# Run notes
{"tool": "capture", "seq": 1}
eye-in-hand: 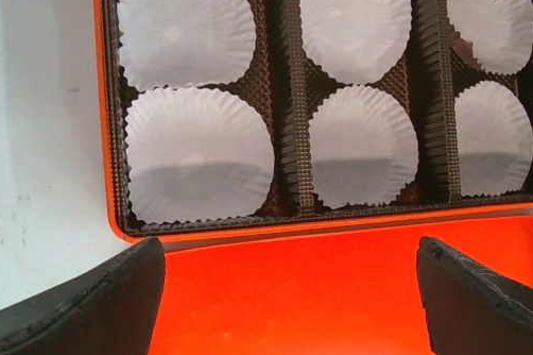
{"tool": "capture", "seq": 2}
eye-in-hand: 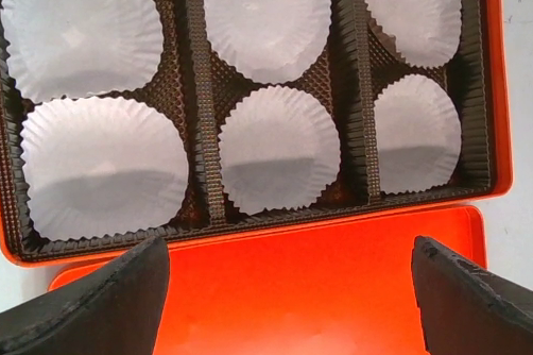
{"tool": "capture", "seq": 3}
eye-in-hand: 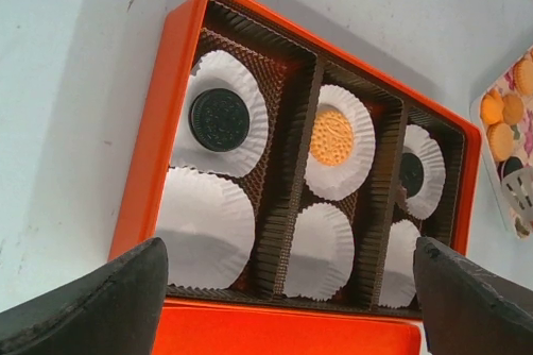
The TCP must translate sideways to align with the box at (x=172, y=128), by 2.7 inches left.
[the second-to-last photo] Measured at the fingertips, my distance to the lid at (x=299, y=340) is 8.0 inches.
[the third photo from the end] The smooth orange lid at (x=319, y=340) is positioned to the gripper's right.
